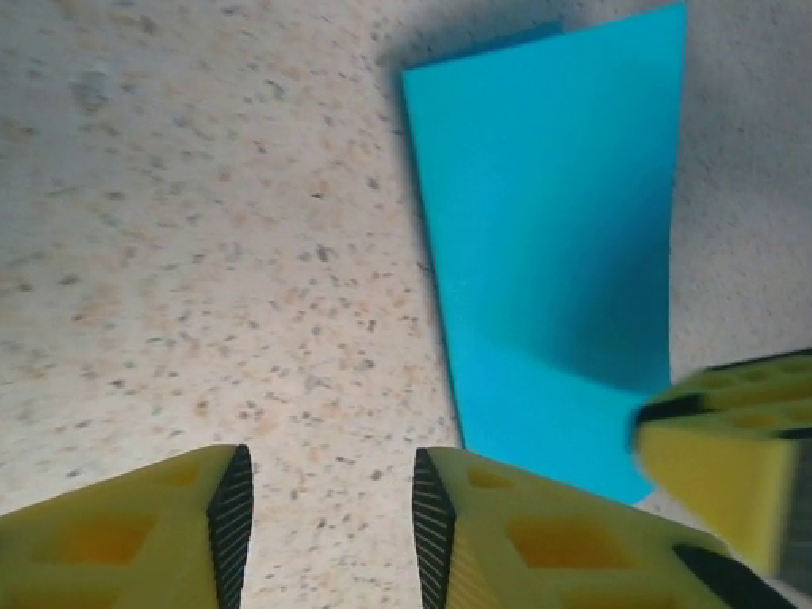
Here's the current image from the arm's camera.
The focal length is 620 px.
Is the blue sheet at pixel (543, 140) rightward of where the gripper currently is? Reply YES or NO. YES.
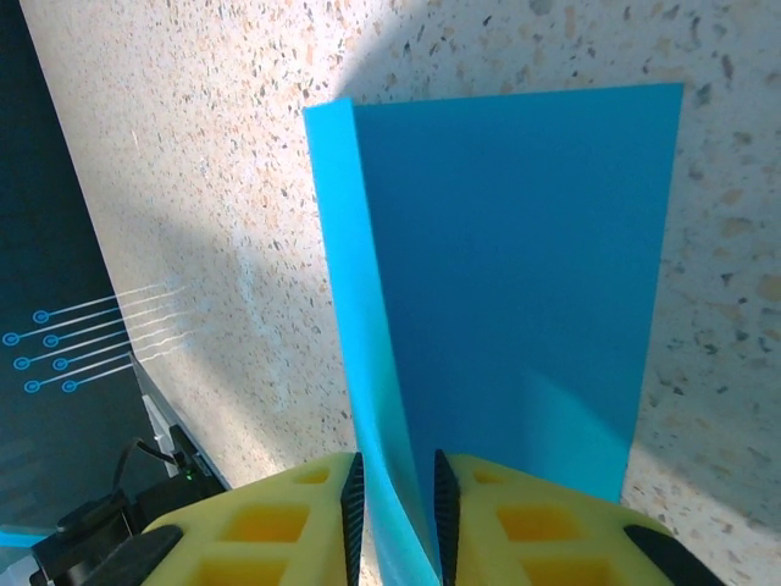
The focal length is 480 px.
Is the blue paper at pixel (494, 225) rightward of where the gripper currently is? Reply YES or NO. YES.
